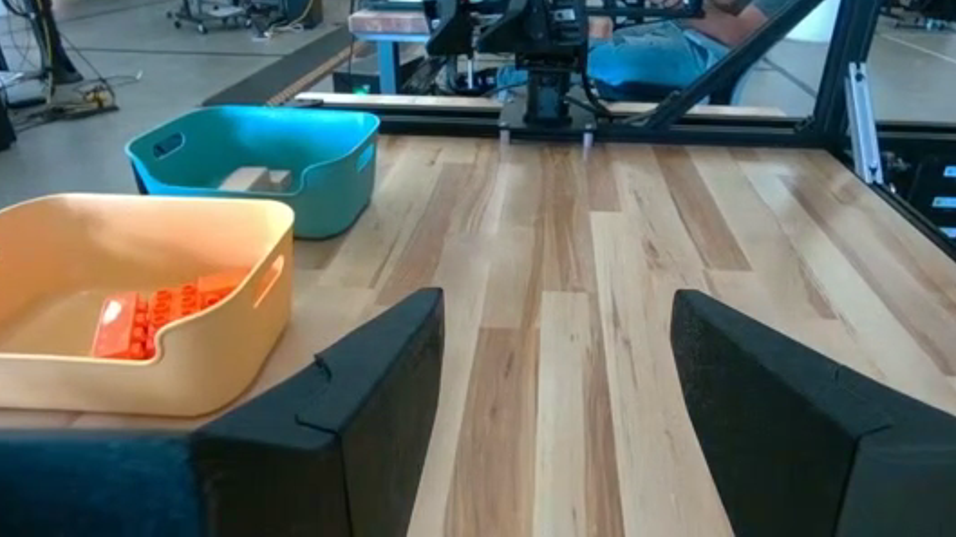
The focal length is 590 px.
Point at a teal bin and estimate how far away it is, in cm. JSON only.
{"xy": [308, 141], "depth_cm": 62.1}
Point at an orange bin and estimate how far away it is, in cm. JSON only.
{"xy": [80, 246], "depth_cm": 42.7}
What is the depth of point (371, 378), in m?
0.070
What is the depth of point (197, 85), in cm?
355.6
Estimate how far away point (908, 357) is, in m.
0.396
